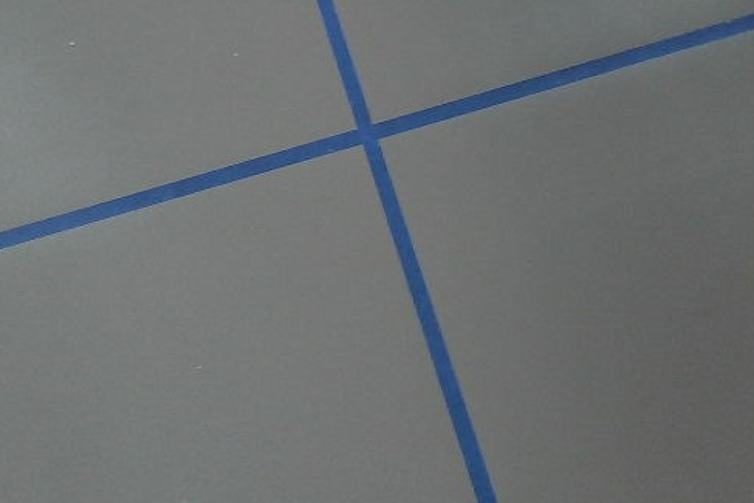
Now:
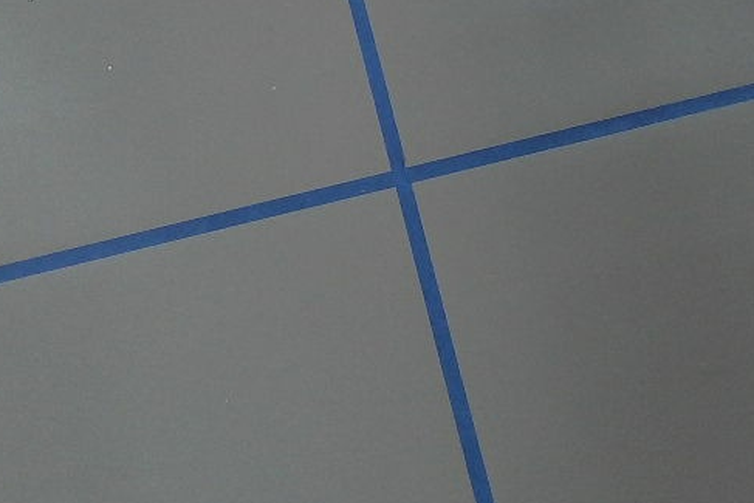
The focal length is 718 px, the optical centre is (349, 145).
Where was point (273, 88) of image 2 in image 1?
[235, 55]
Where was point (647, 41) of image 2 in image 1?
out of view
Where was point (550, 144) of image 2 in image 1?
[515, 93]
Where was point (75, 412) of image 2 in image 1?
[40, 390]
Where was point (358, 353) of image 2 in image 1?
[331, 313]
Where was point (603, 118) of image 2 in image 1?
[566, 65]
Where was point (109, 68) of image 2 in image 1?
[71, 44]
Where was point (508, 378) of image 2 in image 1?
[488, 331]
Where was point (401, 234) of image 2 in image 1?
[370, 190]
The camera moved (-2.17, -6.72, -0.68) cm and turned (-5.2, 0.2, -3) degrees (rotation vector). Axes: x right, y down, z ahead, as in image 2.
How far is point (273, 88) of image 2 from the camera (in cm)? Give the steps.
In image 1: (235, 55)
Lens distortion: small
With the camera's turn undone = (235, 55) rotated by (5.2, -0.2, 3) degrees = (237, -18)
Shift in y = -18 - 88 = -106 px
Pixels from centre = -18 - 145 = -163 px
Depth = (focal length * move down - pixels from centre * move ahead) / shift = (718 * (-6.72) - (-163) * (-0.68)) / (-106) = (-4824.96 - 110.84) / (-106) = -4935.8 / (-106) = 46.6 cm
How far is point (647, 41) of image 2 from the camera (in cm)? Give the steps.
In image 1: out of view, so can't triangulate
Depth ≈ 46.5 cm
